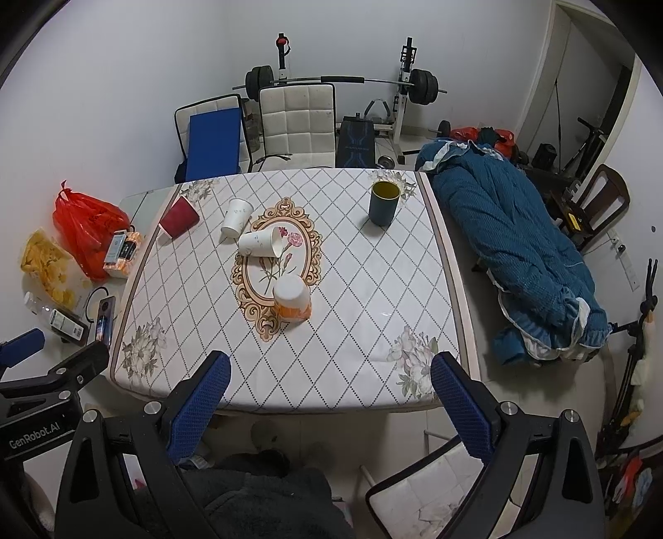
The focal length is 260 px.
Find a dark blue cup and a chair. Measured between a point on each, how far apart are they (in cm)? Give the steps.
Dark blue cup: pixel (385, 203), depth ≈ 56.8 cm
Chair: pixel (435, 485), depth ≈ 52.5 cm
Gap across the image ≈ 80.4 cm
Depth gap = 56.8 − 52.5 = 4.3 cm
Distance = √(gap across the image² + depth gap²) = √(80.4² + 4.3²) = 80.5 cm
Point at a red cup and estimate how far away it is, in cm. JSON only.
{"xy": [178, 217], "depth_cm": 60.2}
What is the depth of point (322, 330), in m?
0.509
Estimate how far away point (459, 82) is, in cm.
162.3
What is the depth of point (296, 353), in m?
0.483
